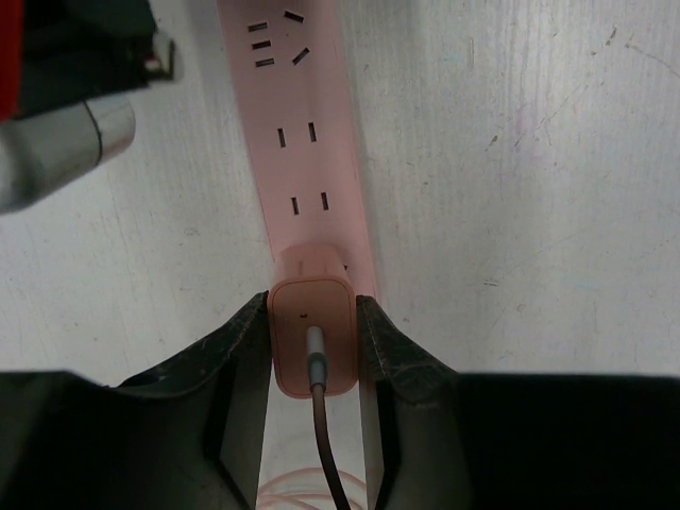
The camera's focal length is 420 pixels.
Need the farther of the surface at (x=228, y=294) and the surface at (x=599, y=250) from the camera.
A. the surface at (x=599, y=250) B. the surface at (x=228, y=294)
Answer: B
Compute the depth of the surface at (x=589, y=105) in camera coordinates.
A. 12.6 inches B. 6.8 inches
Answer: B
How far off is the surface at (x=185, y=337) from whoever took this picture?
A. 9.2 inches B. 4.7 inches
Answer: A
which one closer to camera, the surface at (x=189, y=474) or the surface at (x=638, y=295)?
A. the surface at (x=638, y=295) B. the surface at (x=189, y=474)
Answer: B
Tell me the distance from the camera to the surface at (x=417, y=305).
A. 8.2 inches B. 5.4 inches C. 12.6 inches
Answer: A
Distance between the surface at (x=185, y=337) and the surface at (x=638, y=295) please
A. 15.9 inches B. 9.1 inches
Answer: B
